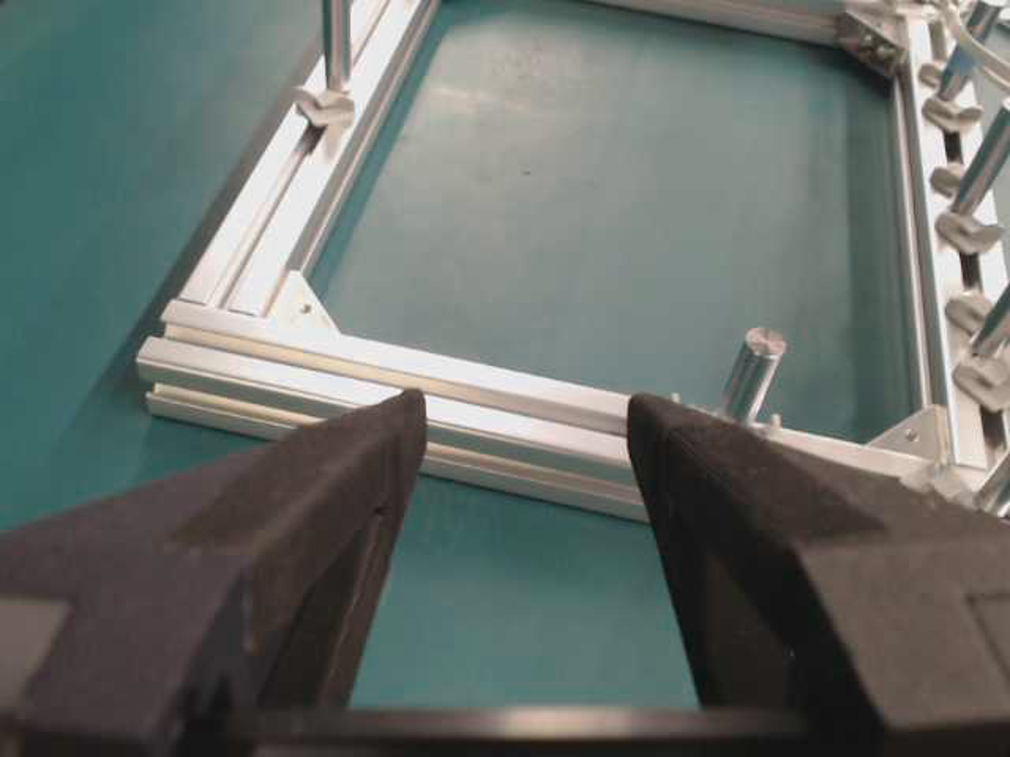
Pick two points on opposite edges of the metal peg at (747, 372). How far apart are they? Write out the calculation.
True span ~ 1.2 cm
Edge pixels: (734, 367), (770, 382)
Span in pixels = sqrt((770 - 734)**2 + (382 - 367)**2) = 39 px
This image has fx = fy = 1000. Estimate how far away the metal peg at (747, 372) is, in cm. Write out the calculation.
Distance from the camera = focal length * true span / span in pixels = 1000 * 1.2 / 39 = 30.8 cm
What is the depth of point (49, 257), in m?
0.404
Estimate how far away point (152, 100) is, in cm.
47.7
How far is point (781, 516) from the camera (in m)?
0.088
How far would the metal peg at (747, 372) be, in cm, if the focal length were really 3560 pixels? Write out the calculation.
Distance from the camera = focal length * true span / span in pixels = 3560 * 1.2 / 39 = 109.5 cm
